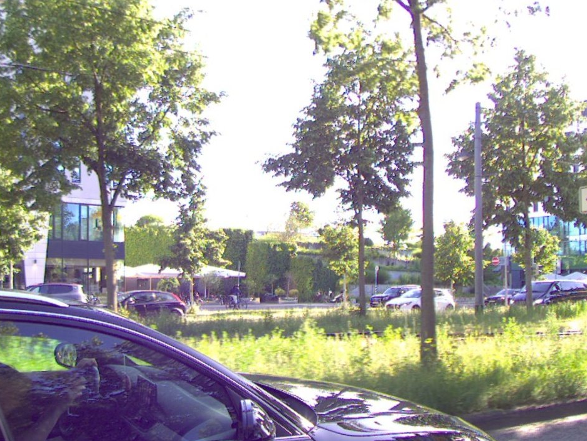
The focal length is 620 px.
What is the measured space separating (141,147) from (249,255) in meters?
41.5

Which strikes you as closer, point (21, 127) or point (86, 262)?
point (21, 127)

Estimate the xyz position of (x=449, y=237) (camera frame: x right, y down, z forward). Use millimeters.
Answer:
(10527, 1190, 44507)

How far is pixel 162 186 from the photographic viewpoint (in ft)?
60.3

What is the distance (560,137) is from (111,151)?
20401 millimetres

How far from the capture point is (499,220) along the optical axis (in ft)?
96.6

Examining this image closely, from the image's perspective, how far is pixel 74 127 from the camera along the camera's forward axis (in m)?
16.1

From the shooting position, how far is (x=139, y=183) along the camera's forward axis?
1868cm

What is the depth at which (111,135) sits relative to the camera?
1719 centimetres

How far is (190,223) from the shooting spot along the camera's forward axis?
30.9m

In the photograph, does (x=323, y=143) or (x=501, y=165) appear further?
(x=501, y=165)

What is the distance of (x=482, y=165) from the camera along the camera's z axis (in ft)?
97.8

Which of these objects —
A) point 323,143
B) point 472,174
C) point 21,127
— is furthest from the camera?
point 472,174

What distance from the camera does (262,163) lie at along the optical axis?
21394 millimetres

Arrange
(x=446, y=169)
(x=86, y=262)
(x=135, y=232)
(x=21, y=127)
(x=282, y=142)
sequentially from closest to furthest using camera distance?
1. (x=21, y=127)
2. (x=282, y=142)
3. (x=446, y=169)
4. (x=86, y=262)
5. (x=135, y=232)

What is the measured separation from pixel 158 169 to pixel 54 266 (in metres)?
31.5

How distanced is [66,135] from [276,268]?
144 feet

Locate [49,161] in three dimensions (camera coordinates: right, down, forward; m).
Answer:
(-6.46, -1.54, 15.82)

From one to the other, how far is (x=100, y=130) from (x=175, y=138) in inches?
85.9

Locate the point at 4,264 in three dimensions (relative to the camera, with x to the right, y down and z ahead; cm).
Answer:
(-1291, 183, 2611)

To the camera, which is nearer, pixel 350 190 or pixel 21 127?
pixel 21 127

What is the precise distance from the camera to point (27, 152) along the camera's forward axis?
49.4ft

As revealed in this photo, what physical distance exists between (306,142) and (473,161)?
995 centimetres
